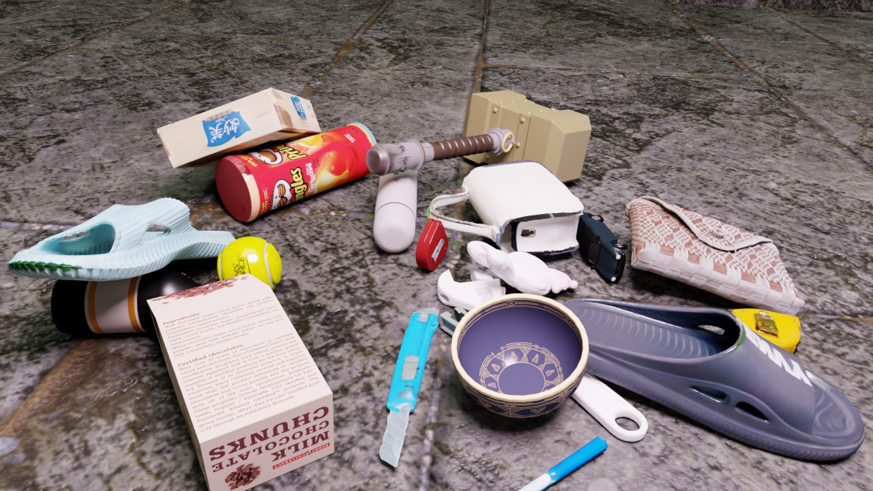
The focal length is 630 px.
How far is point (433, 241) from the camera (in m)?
0.711
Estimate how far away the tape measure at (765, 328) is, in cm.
61.5
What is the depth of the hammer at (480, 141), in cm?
86.8
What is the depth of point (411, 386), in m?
0.556
